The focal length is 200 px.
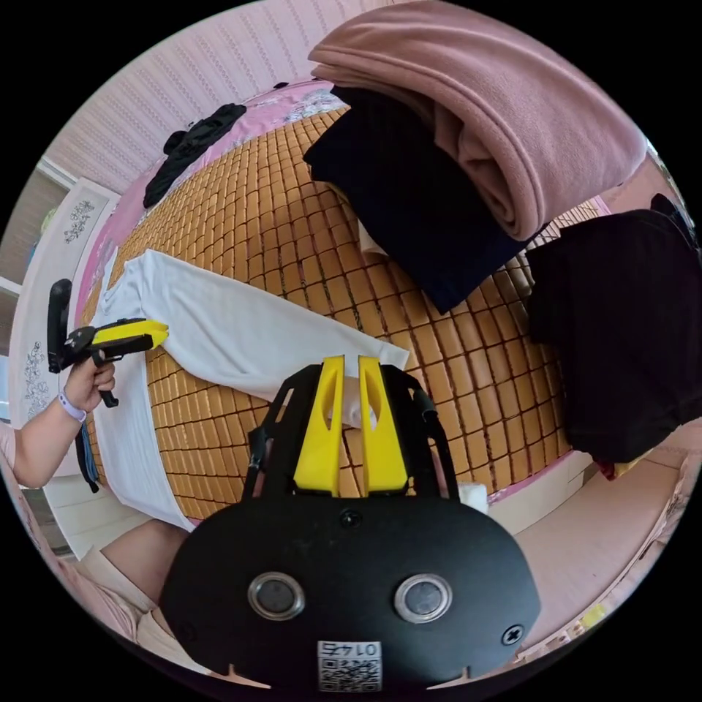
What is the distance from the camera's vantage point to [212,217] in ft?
0.879

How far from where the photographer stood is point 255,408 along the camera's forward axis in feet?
0.716

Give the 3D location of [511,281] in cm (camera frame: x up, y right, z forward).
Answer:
(9.0, 18.7, 18.5)

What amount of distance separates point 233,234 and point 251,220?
0.118 feet

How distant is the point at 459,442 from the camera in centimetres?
18.1

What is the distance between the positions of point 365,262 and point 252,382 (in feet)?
0.605

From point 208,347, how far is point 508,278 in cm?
38.4

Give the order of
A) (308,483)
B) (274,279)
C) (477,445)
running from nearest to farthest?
(308,483), (477,445), (274,279)

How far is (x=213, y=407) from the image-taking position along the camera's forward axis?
0.743 ft

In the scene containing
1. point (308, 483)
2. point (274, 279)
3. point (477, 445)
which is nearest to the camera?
point (308, 483)

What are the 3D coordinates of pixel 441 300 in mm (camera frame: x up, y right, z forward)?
(50, 77, 161)

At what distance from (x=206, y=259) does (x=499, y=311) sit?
411 millimetres

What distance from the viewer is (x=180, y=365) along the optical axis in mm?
240

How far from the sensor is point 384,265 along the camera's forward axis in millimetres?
209

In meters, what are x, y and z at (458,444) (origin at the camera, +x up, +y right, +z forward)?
(-0.087, 0.109, 0.181)

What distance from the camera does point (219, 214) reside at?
0.870ft

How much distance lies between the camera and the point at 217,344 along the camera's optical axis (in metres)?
0.231

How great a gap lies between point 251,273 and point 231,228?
11.4 centimetres

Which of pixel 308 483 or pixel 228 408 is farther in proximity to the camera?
pixel 228 408

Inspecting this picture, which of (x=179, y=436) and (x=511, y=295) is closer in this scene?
(x=511, y=295)

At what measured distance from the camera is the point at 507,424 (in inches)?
6.85

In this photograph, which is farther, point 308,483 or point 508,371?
point 508,371

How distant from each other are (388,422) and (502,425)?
0.595 ft
